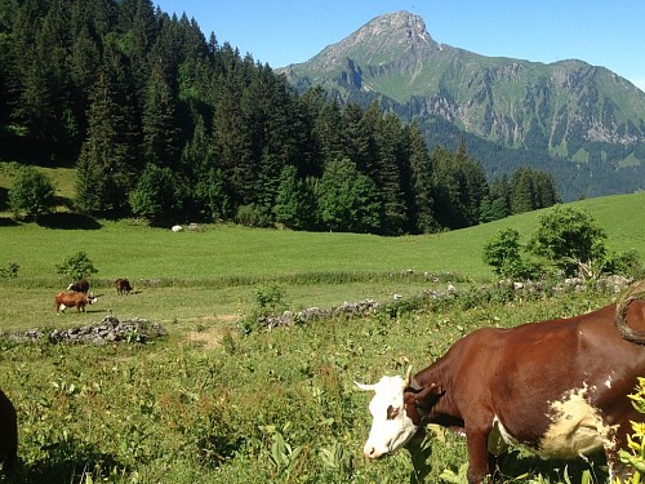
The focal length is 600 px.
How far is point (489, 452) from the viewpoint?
6840 millimetres

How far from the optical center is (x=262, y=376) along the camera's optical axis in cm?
1352

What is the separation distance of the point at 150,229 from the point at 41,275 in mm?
26672

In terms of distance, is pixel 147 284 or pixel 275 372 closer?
pixel 275 372

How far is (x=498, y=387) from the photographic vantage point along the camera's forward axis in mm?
6361

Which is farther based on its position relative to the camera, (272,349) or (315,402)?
(272,349)

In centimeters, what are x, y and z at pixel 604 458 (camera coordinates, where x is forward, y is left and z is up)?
(657, -319, -246)

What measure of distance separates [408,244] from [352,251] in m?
9.91

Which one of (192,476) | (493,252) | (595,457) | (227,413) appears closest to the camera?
(595,457)

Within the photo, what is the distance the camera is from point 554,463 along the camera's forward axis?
7.29 metres

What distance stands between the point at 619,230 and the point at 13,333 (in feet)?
216

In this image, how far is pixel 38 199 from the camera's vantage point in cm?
7005

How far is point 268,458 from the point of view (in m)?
8.21

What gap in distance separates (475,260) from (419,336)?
48.8 meters

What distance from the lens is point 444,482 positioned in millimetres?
7028

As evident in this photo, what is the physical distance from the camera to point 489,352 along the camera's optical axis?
668 centimetres

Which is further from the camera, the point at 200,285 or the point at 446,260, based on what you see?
the point at 446,260

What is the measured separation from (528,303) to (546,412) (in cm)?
1460

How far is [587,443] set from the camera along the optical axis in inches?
231

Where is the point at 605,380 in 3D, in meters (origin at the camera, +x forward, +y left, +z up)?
(5.62, -2.73, -1.33)

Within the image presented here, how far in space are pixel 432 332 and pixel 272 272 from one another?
35577 millimetres

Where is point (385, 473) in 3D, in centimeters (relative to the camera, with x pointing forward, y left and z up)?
(752, -79, -293)

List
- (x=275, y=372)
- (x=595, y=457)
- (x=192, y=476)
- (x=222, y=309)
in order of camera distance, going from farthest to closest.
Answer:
(x=222, y=309)
(x=275, y=372)
(x=192, y=476)
(x=595, y=457)
